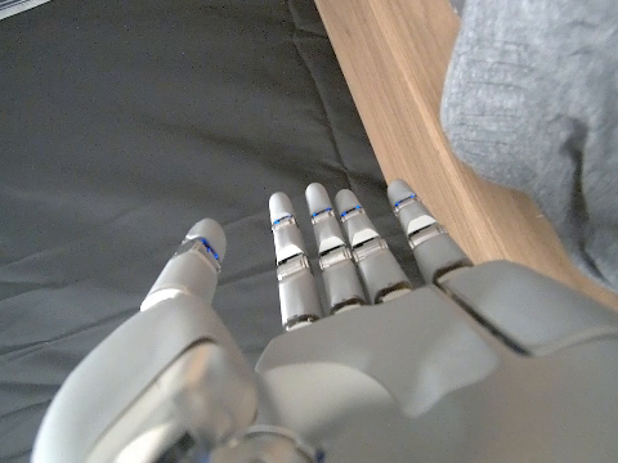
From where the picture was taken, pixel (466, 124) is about 0.13m away.
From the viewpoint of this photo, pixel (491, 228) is 0.23m away.
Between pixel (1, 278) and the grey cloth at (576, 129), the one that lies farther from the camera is pixel (1, 278).
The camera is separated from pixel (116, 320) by 0.48m.
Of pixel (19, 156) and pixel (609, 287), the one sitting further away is pixel (19, 156).
